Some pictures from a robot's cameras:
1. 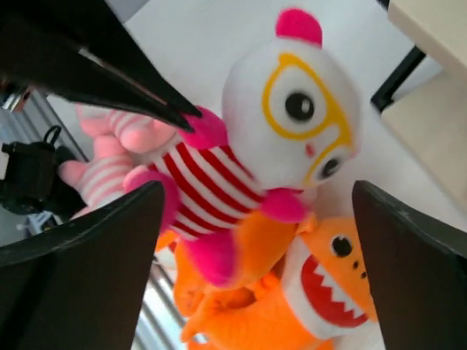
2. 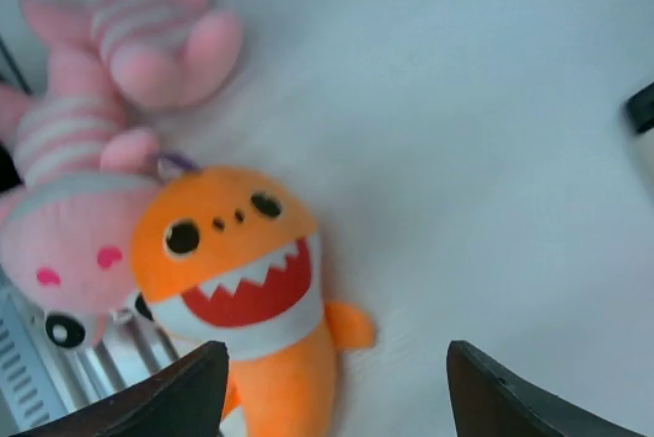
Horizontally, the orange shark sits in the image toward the left.
